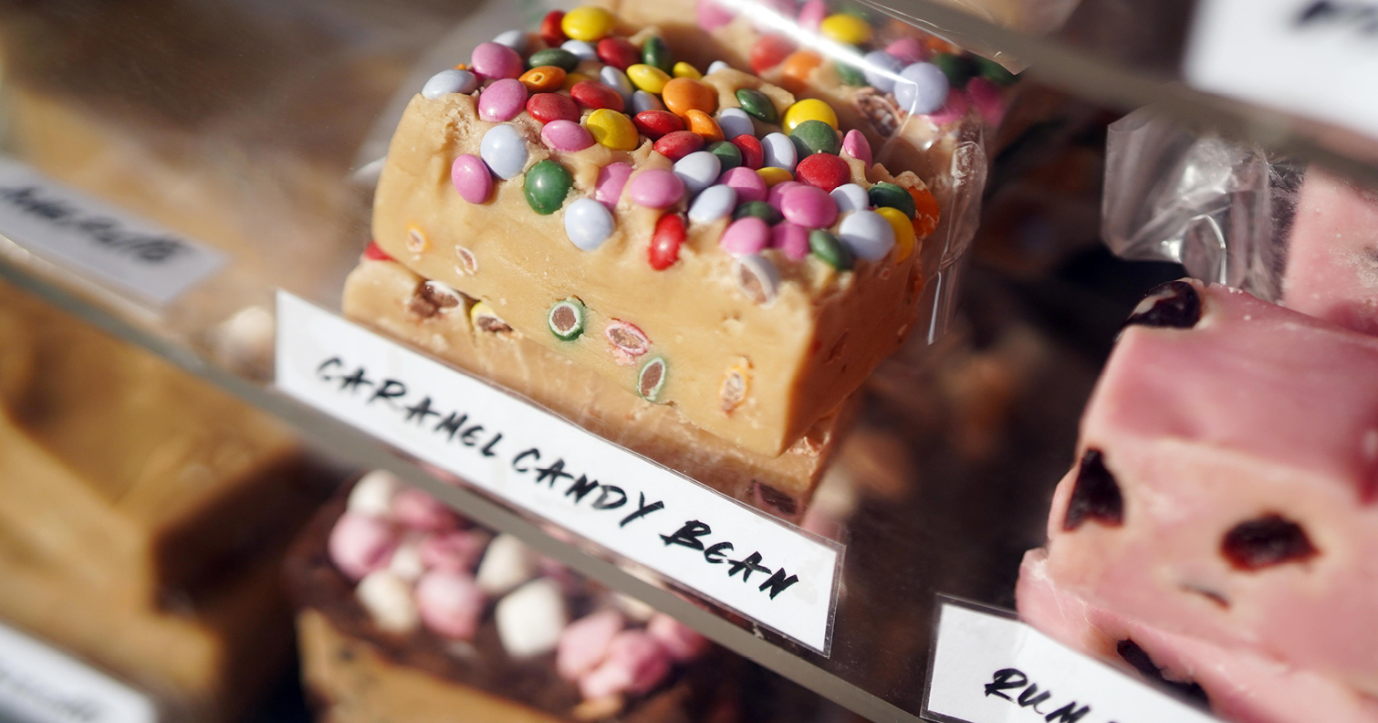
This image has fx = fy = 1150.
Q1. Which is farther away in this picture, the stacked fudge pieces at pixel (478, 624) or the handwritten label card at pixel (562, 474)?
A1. The stacked fudge pieces.

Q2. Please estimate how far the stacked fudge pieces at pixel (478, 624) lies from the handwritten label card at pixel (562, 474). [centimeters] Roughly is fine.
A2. Approximately 8 cm.

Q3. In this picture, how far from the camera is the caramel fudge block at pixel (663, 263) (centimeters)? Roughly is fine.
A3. Approximately 17 cm.

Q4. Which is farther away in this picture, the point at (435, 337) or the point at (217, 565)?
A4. The point at (217, 565).

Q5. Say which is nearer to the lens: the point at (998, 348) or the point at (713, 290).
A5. The point at (713, 290).

